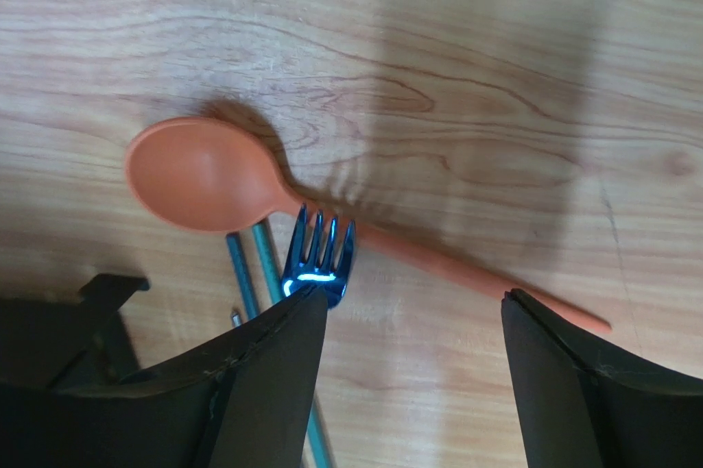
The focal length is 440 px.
Q1. The orange spoon: left or right of the hand?
A1. left

Q2. How far is it, along the gripper's heading, from the fingertips to the orange spoon?
A2. 2 centimetres

